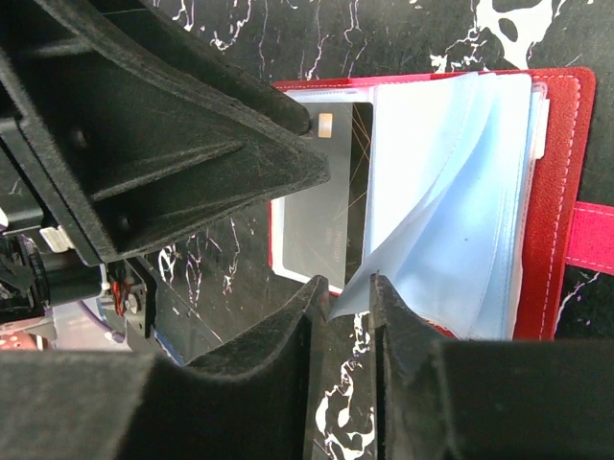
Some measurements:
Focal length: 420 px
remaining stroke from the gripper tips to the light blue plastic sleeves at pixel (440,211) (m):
0.024
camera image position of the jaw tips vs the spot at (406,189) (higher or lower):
lower
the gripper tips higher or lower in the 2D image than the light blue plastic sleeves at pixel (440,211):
lower
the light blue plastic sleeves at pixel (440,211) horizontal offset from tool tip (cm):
3.5 to the right
